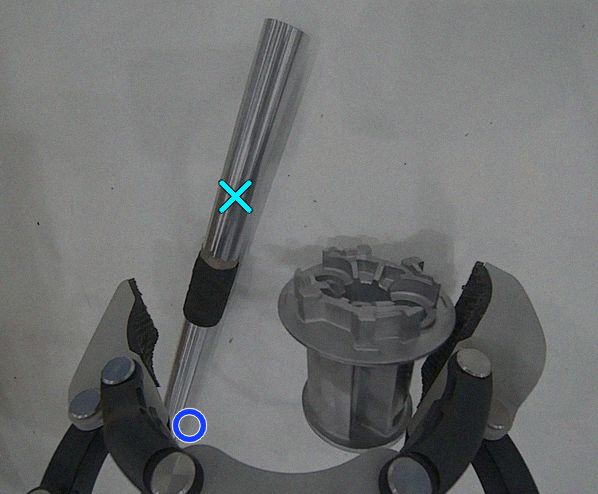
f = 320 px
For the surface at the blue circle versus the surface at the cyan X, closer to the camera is the surface at the cyan X.
